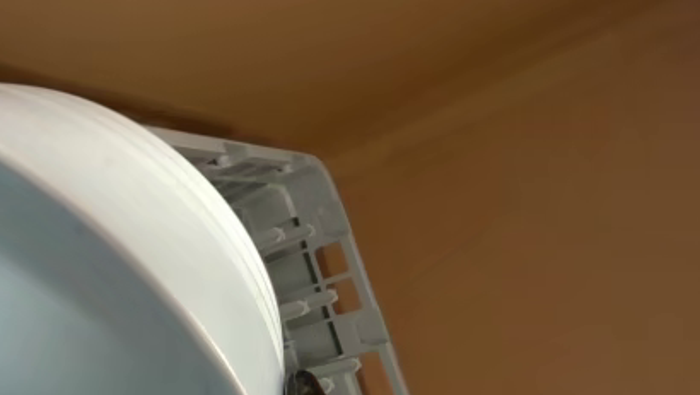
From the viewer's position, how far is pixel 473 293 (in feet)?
1.996

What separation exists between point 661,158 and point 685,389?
21.0 cm

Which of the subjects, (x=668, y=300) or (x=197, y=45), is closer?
(x=197, y=45)

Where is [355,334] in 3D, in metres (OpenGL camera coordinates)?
(0.003, -0.114, -0.469)

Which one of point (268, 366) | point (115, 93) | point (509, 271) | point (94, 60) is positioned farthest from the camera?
point (509, 271)

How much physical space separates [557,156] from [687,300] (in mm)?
172

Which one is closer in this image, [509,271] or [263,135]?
[263,135]

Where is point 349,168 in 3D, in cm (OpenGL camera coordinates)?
(-0.3, 3.4, -66.1)

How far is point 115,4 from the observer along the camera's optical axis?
0.263 m

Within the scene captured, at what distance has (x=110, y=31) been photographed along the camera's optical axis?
28.2 cm

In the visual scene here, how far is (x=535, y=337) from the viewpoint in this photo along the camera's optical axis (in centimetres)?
58.6

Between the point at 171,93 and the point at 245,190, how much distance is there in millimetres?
106

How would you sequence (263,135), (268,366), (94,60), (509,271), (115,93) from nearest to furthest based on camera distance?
(268,366) → (94,60) → (115,93) → (263,135) → (509,271)

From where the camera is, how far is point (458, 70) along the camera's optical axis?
57.2 centimetres

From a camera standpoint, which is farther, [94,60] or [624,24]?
[624,24]

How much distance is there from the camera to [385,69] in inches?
19.09

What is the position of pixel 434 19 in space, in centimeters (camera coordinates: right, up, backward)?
(6.2, 13.5, -43.0)

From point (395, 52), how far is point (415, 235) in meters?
0.239

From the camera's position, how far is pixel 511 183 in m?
0.602

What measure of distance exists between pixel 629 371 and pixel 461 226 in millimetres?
203

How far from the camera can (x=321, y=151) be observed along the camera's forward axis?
639 millimetres

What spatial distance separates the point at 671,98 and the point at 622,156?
0.219 ft

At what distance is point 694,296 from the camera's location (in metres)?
0.542
